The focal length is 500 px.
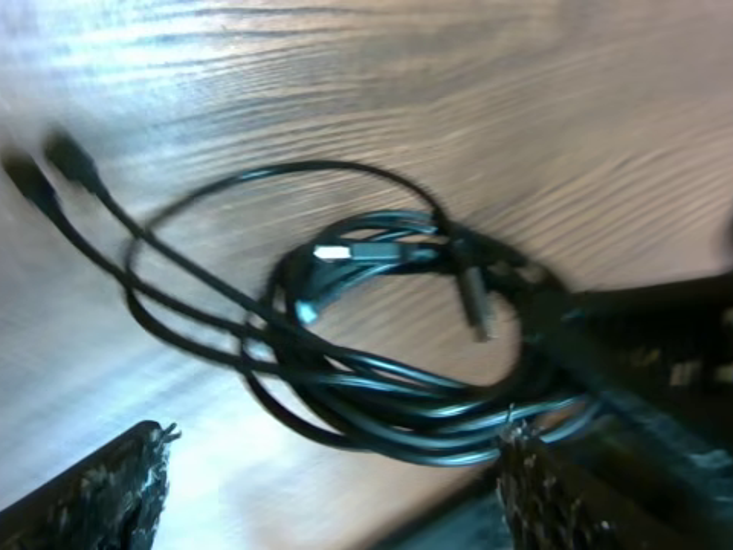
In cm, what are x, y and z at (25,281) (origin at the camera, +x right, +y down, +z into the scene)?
(-14.4, 0.3, 20.1)

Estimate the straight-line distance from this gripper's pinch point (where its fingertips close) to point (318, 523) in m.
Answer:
0.258

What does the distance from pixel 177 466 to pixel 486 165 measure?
251 millimetres

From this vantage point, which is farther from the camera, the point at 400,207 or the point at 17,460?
the point at 400,207

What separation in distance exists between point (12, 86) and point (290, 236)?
13.3 centimetres

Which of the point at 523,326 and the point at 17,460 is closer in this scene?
the point at 523,326

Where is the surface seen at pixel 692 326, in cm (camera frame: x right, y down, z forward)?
(10.8, 1.7, 16.9)

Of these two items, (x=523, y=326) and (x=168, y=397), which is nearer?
(x=523, y=326)

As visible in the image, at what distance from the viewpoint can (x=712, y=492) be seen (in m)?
0.148

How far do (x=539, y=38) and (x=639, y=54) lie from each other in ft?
0.339

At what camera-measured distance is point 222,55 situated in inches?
8.64

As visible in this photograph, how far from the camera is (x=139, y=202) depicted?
0.217 m

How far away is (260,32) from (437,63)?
0.103 meters

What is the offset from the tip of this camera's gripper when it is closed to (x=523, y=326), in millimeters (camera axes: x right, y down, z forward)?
(62, -15, 87)

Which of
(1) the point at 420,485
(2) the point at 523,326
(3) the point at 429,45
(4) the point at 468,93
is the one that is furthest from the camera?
(1) the point at 420,485

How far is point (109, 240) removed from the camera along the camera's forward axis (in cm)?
21.4

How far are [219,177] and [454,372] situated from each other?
208mm

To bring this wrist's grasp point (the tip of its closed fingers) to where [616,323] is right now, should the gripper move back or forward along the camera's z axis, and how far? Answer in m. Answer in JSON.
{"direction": "forward", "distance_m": 0.079}

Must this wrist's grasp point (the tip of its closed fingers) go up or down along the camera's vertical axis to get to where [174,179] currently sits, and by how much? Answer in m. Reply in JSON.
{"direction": "up", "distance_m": 0.077}

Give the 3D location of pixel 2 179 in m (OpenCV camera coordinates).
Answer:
(-0.144, -0.038, 0.188)

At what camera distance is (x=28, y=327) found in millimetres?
205

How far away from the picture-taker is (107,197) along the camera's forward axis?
0.686 ft

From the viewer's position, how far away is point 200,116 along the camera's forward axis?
0.726 ft

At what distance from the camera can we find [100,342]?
0.222 metres

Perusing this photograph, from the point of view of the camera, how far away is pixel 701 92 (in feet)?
1.364

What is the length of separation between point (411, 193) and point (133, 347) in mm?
171

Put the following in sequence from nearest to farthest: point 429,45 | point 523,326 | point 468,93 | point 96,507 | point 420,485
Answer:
point 96,507 → point 523,326 → point 429,45 → point 468,93 → point 420,485
